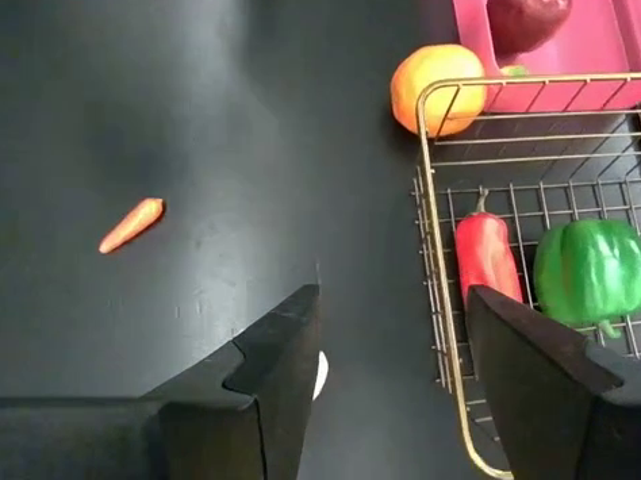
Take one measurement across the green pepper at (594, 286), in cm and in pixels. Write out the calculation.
Actual span ≈ 7.5 cm
Endpoints: (594, 219), (594, 325)
Span in pixels = 325 − 219 = 106 px
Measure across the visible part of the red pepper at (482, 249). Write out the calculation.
Actual span ≈ 4.1 cm
Endpoints: (456, 256), (508, 244)
Span in pixels = √((508 − 456)² + (256 − 244)²) = 53 px
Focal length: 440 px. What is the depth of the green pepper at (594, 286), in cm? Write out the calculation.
Depth = focal length × actual span / span in pixels = 440 × 7.5 / 106 = 31.1 cm
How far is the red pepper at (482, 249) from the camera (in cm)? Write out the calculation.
Depth = focal length × actual span / span in pixels = 440 × 4.1 / 53 = 34.0 cm
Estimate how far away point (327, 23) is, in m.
0.399
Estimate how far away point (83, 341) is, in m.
0.314
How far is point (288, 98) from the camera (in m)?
0.378
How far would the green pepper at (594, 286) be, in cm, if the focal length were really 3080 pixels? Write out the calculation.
Depth = focal length × actual span / span in pixels = 3080 × 7.5 / 106 = 217.9 cm
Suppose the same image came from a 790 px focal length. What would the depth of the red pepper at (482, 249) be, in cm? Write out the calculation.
Depth = focal length × actual span / span in pixels = 790 × 4.1 / 53 = 61.1 cm
